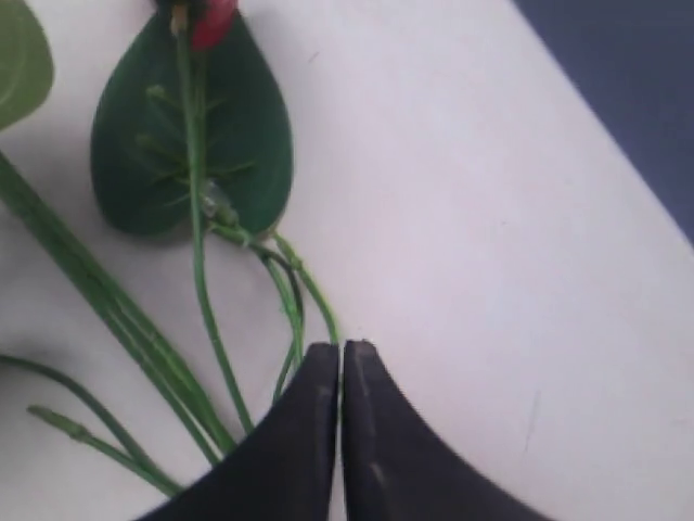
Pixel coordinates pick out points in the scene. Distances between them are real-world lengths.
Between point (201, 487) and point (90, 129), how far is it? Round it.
About 6 inches.

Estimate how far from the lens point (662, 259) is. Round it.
About 11 inches.

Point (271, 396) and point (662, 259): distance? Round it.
About 9 inches.

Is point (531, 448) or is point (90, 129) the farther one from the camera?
Point (531, 448).

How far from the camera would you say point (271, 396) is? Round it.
About 8 inches.

